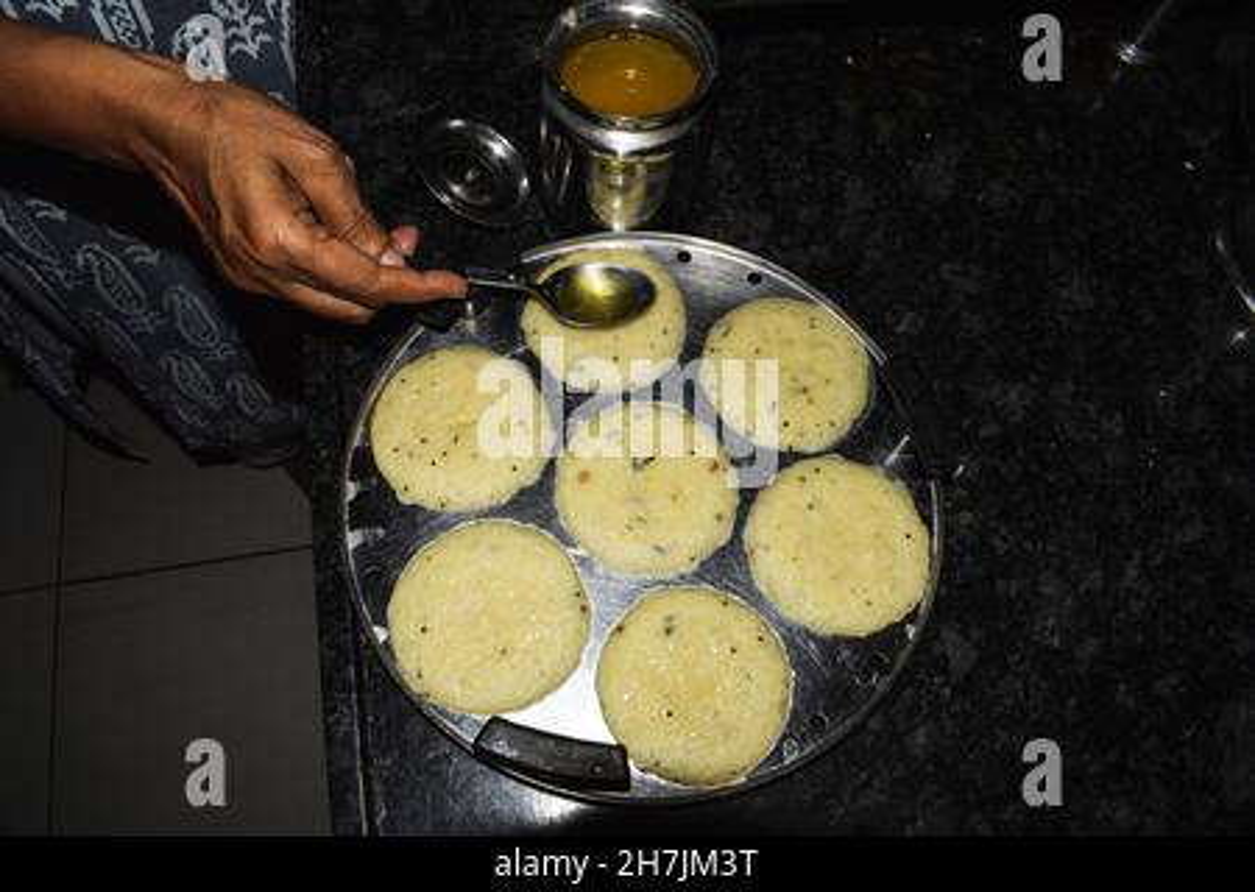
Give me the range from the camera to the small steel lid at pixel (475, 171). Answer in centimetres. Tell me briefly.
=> Its depth is about 56.7 cm.
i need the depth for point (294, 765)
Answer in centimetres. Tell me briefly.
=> Its depth is about 81.3 cm.
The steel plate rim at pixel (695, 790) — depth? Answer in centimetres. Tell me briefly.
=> Its depth is about 48.0 cm.
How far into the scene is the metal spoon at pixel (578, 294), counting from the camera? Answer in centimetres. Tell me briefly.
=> 53.9 cm from the camera.
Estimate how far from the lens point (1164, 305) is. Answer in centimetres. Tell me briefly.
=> Somewhere near 58.8 cm.
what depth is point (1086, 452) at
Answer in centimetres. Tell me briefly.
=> Around 55.5 cm.
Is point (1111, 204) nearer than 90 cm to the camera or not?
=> Yes
